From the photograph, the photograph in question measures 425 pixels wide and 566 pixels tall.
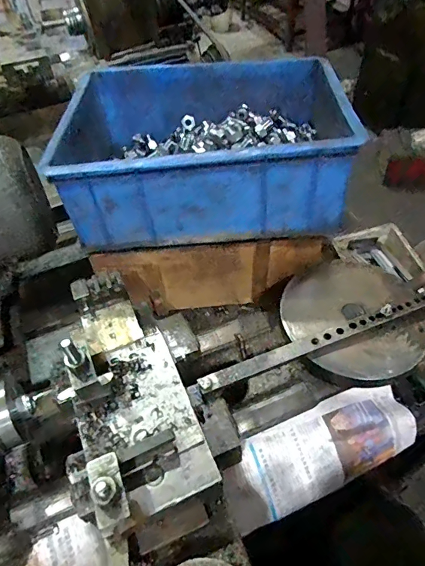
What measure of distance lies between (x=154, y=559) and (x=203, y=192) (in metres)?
0.404

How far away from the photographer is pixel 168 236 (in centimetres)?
59.4

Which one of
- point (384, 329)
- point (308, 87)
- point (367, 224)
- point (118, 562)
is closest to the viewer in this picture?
point (118, 562)

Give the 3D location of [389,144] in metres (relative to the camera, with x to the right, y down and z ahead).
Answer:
(0.873, -0.681, 2.048)

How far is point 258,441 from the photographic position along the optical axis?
1.808 feet

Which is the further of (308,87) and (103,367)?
(308,87)

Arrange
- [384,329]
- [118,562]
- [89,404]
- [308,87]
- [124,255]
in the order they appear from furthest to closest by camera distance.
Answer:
[308,87] → [124,255] → [384,329] → [89,404] → [118,562]

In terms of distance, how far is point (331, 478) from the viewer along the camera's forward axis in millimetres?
553

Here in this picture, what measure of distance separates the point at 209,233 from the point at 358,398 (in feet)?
1.031

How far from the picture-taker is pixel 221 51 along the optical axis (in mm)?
908

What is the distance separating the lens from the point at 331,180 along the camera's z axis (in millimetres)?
530

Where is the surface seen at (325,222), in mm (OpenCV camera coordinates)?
(157, -84, 579)

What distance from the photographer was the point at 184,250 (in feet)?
2.029

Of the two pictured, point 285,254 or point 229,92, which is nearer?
point 285,254

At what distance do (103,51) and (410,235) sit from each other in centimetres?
178.1

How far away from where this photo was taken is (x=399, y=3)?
1951mm

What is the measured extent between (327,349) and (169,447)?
0.762ft

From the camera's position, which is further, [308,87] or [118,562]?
[308,87]

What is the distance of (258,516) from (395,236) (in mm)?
533

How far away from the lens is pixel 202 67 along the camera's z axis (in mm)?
692

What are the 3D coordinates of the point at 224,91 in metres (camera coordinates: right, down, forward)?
(0.020, -0.330, 0.716)

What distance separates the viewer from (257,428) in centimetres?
49.6

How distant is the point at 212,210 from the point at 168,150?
19.8cm
